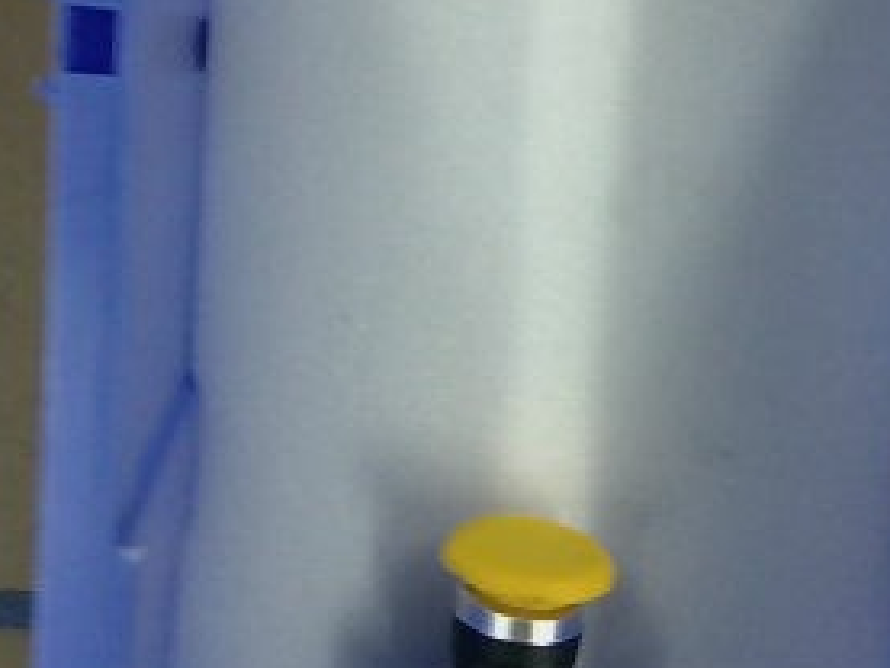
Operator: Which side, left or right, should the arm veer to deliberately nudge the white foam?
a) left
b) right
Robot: b
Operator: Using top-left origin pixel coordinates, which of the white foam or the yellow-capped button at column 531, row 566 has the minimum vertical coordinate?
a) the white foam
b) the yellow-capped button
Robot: a
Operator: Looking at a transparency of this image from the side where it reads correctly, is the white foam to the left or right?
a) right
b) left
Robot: a
